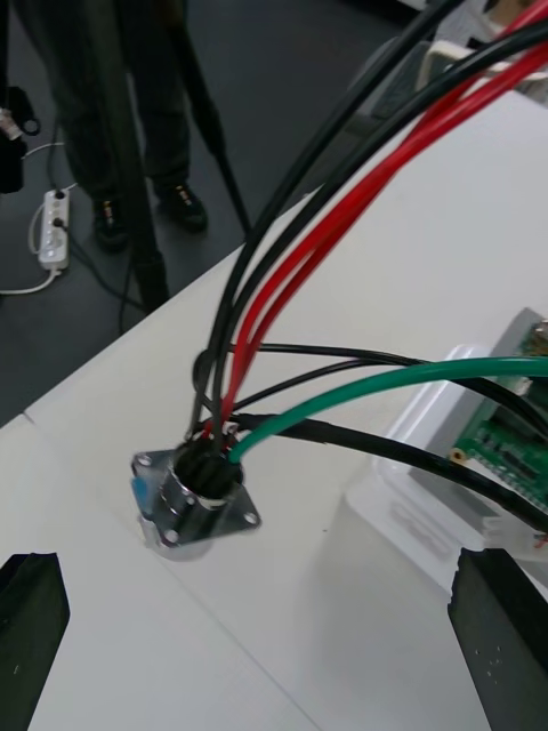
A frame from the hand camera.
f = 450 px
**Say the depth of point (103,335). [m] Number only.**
1.23

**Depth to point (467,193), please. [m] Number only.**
0.59

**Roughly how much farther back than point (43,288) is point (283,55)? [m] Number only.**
0.67

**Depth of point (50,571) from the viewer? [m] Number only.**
0.10

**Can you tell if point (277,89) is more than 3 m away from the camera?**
No

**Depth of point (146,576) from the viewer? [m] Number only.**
0.34

